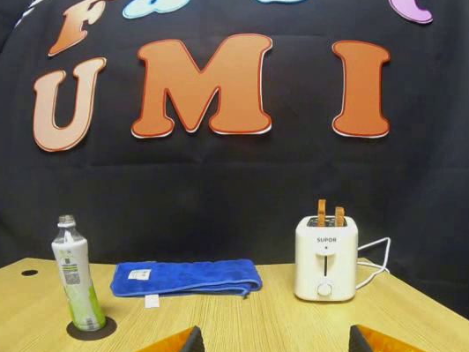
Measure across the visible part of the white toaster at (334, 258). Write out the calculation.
Physical size ≈ 12.7 cm
Endpoints: (295, 257), (357, 259)
Apparent size = √((357 − 295)² + (259 − 257)²) = 62 px
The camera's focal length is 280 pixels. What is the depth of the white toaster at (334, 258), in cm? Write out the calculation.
Distance = focal length × physical size ÷ apparent size = 280 × 12.7 ÷ 62 = 57.4 cm
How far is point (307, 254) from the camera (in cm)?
56.4
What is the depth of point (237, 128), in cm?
71.7
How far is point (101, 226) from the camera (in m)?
0.722
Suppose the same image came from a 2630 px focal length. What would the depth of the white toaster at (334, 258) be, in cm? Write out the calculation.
Distance = focal length × physical size ÷ apparent size = 2630 × 12.7 ÷ 62 = 538.7 cm
